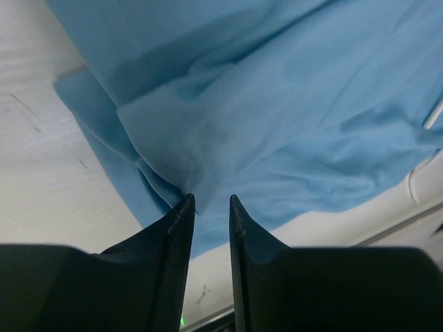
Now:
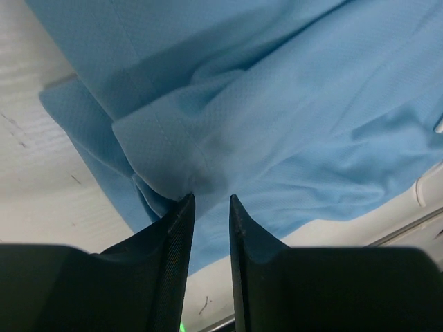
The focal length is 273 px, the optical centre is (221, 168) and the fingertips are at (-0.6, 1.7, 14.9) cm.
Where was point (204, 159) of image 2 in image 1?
[201, 146]
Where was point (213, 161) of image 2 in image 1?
[208, 148]
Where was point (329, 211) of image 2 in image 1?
[321, 203]
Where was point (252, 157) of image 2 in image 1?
[245, 146]
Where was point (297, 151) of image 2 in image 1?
[288, 142]
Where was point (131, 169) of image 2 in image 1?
[135, 152]
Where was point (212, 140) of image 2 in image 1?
[206, 128]
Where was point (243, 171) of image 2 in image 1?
[236, 159]
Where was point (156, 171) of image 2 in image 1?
[158, 155]
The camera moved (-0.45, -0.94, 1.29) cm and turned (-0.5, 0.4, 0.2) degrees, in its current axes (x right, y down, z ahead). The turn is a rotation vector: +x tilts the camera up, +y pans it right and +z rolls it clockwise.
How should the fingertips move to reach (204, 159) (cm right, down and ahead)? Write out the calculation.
In image 1: (201, 146)
Lens distortion: small
Corrected for the turn = (201, 146) rotated by (0.5, -0.4, -0.2) degrees = (199, 144)
Disparity in y = 144 - 159 = -15 px
Pixels from centre = 144 - 168 = -24 px
Depth = (focal length · move down - pixels from centre · move ahead) / disparity = (273 · (-0.94) - (-24) · 1.29) / (-15) = (-256.62 - (-30.96)) / (-15) = -225.66 / (-15) = 15.0 cm
Right of the camera = (x - centre x) · depth / focal length = (204 - 221) · 15.0 / 273 = -0.9 cm
Down from the camera = (y - centre y) · depth / focal length = (159 - 168) · 15.0 / 273 = -0.5 cm
Offset = (right, down, depth) - fingertips = (-0.9, -0.5, 15.0) - (-0.6, 1.7, 14.9) = (-0.3, -2.2, 0.1) cm
Is that point where the fingertips would close? no
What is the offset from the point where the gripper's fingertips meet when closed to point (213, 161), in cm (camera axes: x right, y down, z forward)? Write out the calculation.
In image 1: (208, 148)
Lens distortion: small
Corrected for the turn = (208, 148) rotated by (0.5, -0.4, -0.2) degrees = (206, 146)
Disparity in y = 146 - 161 = -15 px
Pixels from centre = 146 - 168 = -22 px
Depth = (focal length · move down - pixels from centre · move ahead) / disparity = (273 · (-0.94) - (-22) · 1.29) / (-15) = (-256.62 - (-28.38)) / (-15) = -228.24 / (-15) = 15.2 cm
Right of the camera = (x - centre x) · depth / focal length = (213 - 221) · 15.2 / 273 = -0.4 cm
Down from the camera = (y - centre y) · depth / focal length = (161 - 168) · 15.2 / 273 = -0.4 cm
Offset = (right, down, depth) - fingertips = (-0.4, -0.4, 15.2) - (-0.6, 1.7, 14.9) = (0.2, -2.1, 0.3) cm
Is that point where the fingertips would close? no
